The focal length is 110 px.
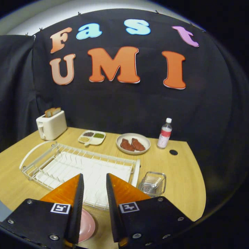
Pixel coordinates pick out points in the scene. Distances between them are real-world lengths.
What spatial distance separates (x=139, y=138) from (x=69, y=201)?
0.625 m

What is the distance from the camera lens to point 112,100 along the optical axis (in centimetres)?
74.6

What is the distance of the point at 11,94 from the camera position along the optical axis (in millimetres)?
578

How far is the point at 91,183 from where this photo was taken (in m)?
0.340

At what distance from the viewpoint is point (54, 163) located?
39.7 cm

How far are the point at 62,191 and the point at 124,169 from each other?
1.234 feet

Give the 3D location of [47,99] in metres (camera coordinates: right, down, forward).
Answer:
(-0.718, -0.291, 0.871)

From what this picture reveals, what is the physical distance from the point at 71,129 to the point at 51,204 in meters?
0.777

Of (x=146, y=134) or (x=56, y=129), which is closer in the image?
(x=56, y=129)

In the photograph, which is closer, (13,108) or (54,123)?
(54,123)

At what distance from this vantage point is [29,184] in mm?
256

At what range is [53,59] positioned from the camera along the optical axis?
68.6 cm

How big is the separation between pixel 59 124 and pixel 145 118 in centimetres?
55.6

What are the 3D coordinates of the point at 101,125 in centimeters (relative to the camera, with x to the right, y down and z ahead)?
(-17.5, 0.4, 84.4)

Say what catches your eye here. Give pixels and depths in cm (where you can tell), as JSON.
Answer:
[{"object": "dish rack", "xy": [48, 157], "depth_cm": 42.1}, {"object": "pink plate", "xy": [86, 226]}, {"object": "wire basket", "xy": [153, 183]}]

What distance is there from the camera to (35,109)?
32.76 inches

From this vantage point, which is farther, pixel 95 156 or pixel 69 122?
pixel 69 122

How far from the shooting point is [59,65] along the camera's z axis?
705 mm
